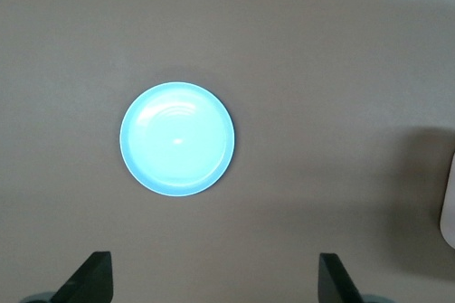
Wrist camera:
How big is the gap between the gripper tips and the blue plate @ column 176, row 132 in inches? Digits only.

17.0

